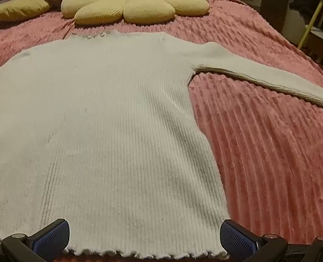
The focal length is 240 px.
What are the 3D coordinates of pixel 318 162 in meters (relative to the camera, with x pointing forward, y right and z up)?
(0.286, 0.219, -0.036)

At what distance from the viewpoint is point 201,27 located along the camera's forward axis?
63.0 centimetres

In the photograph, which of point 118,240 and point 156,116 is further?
point 156,116

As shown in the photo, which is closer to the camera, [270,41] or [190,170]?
[190,170]

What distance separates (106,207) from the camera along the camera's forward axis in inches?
9.44

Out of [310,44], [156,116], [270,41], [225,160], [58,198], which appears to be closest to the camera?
[58,198]

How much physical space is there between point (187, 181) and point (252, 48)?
0.441 metres

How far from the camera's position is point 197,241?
0.216 meters

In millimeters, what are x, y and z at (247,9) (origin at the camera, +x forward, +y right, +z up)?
(911, 373, 533)

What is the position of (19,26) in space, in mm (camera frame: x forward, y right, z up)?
(793, -551, 444)

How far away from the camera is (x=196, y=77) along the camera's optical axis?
425mm

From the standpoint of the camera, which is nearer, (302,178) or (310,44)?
(302,178)

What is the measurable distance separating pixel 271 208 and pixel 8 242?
0.257 metres

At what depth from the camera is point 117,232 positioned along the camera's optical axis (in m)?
0.223

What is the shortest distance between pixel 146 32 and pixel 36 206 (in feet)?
1.724

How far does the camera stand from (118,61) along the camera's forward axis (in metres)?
0.464

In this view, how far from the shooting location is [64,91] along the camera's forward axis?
38.1cm

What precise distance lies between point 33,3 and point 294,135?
3.474ft

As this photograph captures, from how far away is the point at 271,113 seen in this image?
338 mm

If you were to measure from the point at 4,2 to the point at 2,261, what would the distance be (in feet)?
4.304

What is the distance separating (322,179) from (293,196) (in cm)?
6.3

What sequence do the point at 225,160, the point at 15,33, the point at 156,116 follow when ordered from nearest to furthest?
1. the point at 225,160
2. the point at 156,116
3. the point at 15,33

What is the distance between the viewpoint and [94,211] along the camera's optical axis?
0.778 feet
